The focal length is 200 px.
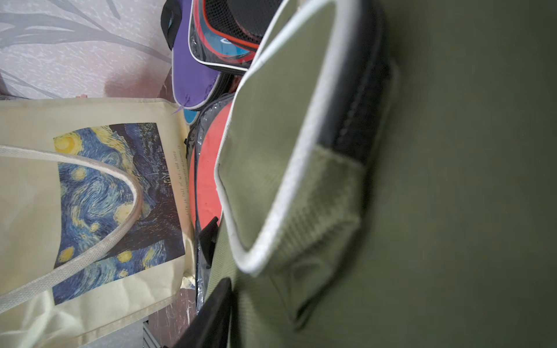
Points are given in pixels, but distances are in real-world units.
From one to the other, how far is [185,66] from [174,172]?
0.557ft

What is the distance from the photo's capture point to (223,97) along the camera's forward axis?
0.221 m

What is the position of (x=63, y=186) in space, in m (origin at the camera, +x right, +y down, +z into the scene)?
(-0.291, 0.015, 0.271)

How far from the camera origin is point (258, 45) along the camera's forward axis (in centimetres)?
17.4

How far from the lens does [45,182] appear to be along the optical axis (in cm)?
26.5

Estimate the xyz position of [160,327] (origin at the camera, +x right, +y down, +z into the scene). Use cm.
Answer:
(-31.7, 40.4, 55.3)

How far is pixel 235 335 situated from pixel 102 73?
2.575 ft

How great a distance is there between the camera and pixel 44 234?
241 mm

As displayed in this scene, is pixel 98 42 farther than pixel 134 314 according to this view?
Yes

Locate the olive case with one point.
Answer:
(422, 181)

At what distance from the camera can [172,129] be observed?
1.351ft

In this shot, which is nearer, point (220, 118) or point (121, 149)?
point (220, 118)

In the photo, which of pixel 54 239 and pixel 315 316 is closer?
pixel 315 316

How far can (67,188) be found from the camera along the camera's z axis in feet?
0.893

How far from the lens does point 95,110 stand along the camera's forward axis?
334mm

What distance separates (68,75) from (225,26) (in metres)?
0.679

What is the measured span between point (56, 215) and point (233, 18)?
0.318 metres

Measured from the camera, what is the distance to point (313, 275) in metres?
0.066
